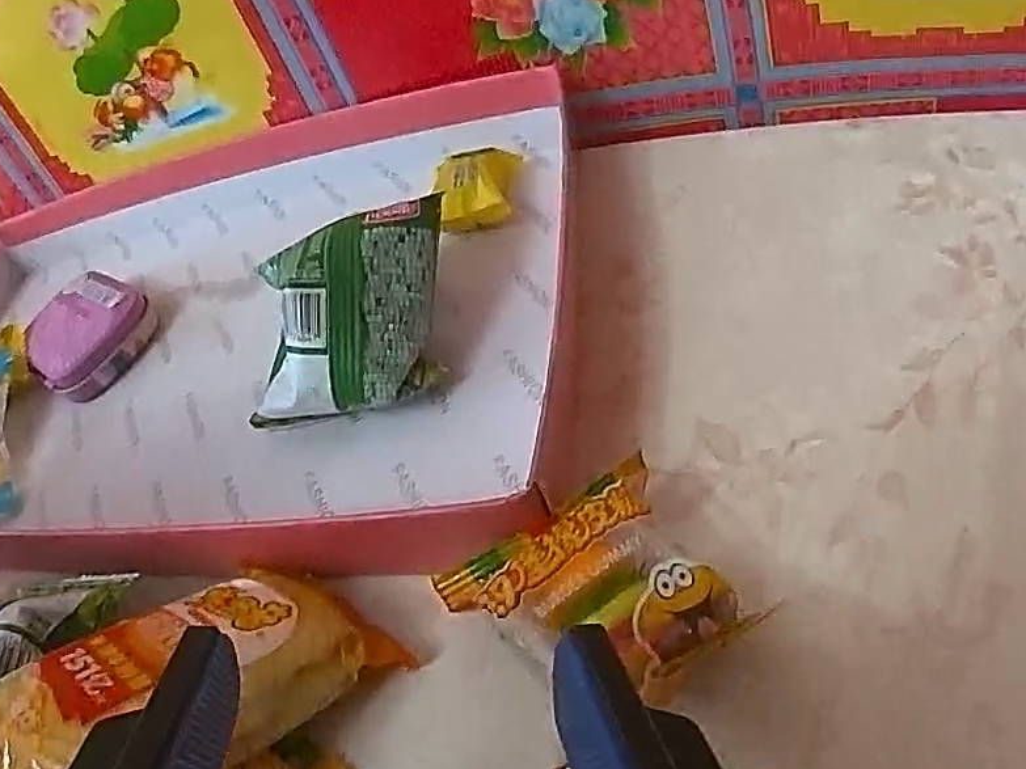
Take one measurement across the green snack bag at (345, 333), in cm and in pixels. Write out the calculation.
Actual size ~ 5.1 cm
Edges: (345, 218), (346, 413)
Apparent size = sqrt((346 - 345)**2 + (413 - 218)**2) = 195 px
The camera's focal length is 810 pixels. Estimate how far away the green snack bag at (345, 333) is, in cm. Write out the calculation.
Depth = focal length * actual size / apparent size = 810 * 5.1 / 195 = 21.2 cm
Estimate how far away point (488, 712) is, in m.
0.16
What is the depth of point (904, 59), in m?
0.21
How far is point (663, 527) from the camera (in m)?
0.17
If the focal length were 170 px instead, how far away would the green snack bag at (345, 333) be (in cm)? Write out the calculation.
Depth = focal length * actual size / apparent size = 170 * 5.1 / 195 = 4.4 cm
